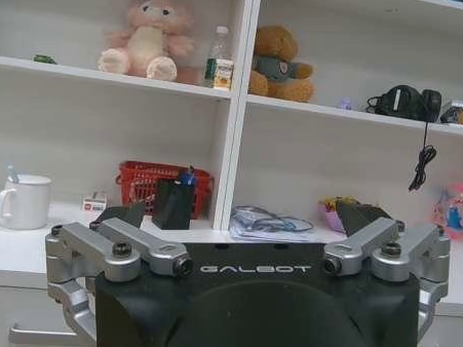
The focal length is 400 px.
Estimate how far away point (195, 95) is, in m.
1.110
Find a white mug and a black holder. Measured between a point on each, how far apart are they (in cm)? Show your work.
White mug: at (27, 201), depth ≈ 79.0 cm
Black holder: at (174, 203), depth ≈ 94.3 cm
Offset in the image plane ≈ 27.6 cm
Depth offset = 94.3 - 79.0 = 15.3 cm
Total distance = √(offset in the image plane² + depth offset²) = √(27.6² + 15.3²) = 31.6 cm
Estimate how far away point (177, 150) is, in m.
1.216
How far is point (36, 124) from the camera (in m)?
1.151
